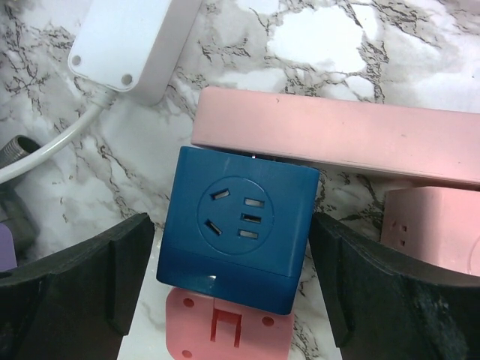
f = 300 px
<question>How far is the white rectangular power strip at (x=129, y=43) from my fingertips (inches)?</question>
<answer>Approximately 4.5 in</answer>
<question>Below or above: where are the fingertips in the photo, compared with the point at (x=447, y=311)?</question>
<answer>Above</answer>
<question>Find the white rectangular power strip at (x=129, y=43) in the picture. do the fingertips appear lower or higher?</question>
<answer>Lower</answer>
